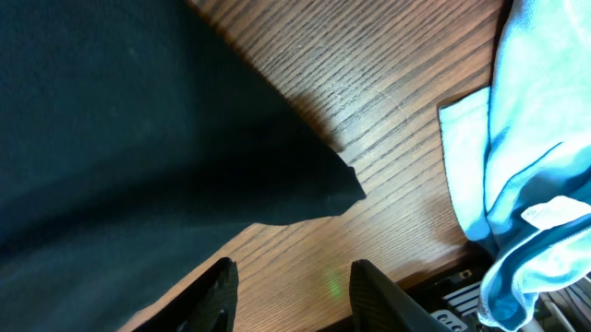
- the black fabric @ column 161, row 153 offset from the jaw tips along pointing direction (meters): 0.06
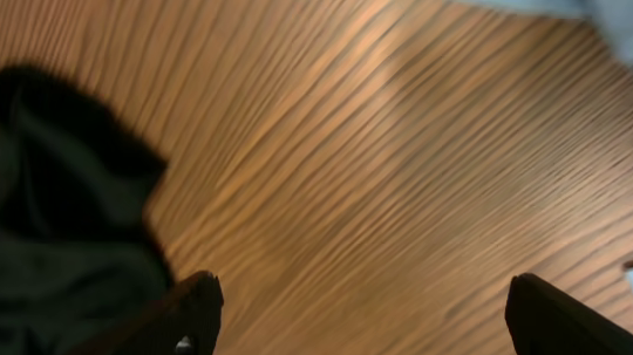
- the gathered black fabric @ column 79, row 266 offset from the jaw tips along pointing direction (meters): 0.15
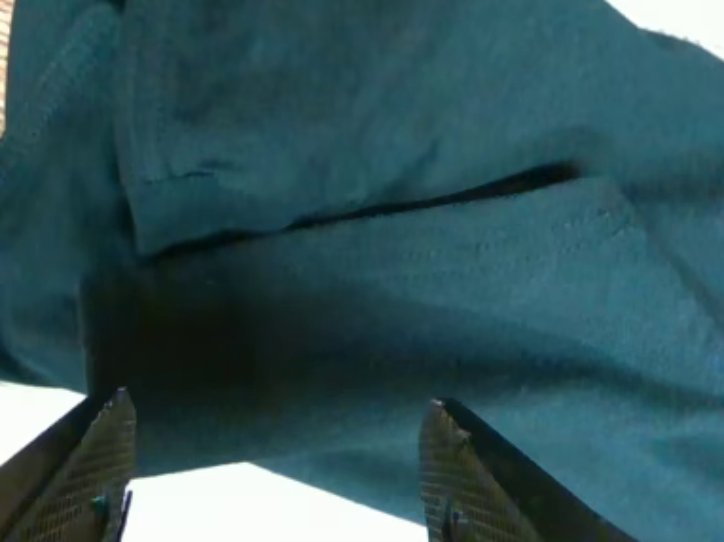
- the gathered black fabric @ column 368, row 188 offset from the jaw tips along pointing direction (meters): 0.10
